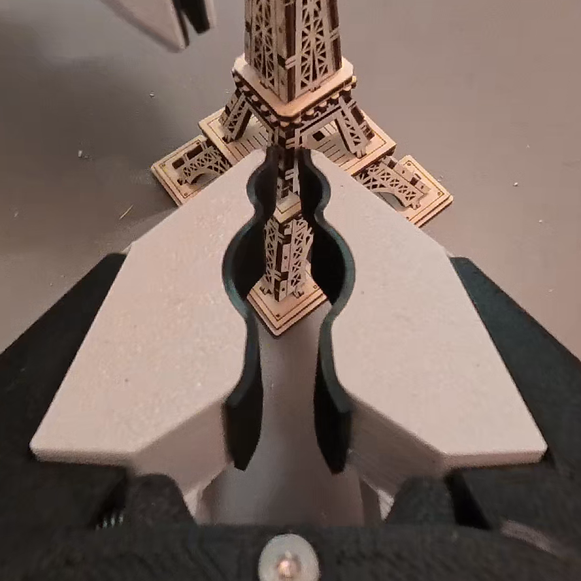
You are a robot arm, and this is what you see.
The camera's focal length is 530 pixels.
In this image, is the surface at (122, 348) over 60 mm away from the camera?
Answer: yes
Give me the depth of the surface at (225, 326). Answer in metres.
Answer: 0.082 m
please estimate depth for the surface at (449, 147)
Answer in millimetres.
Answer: 205 mm
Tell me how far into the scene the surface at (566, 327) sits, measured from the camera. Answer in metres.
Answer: 0.183 m
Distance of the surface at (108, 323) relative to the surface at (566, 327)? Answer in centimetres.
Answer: 15.8 cm
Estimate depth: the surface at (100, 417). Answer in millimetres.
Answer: 71 mm
